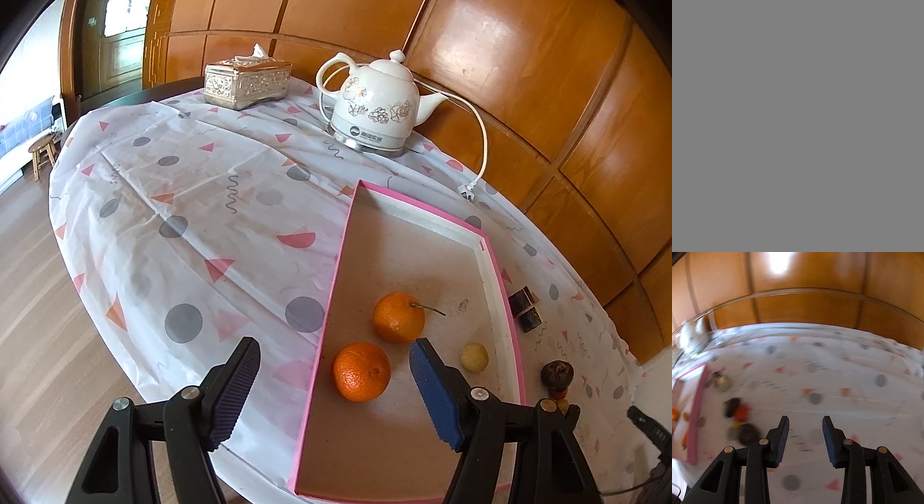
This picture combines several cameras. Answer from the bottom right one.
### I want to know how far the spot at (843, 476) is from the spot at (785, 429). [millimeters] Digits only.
152

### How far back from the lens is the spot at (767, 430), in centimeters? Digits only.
20.5

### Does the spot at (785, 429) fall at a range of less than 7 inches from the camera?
Yes.

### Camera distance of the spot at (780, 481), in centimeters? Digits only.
13.8

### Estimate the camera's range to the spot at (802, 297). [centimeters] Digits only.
34.9

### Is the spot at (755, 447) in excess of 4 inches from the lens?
No.

